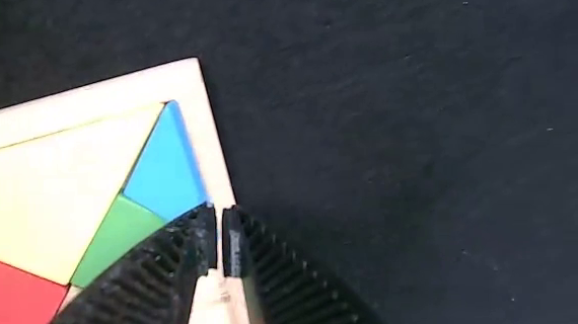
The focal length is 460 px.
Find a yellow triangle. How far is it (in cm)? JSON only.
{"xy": [25, 204], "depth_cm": 14.9}
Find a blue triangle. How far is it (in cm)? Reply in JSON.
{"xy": [165, 183], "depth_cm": 15.6}
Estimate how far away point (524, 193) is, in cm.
19.6
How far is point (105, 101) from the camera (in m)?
0.145
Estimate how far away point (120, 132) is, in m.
0.149
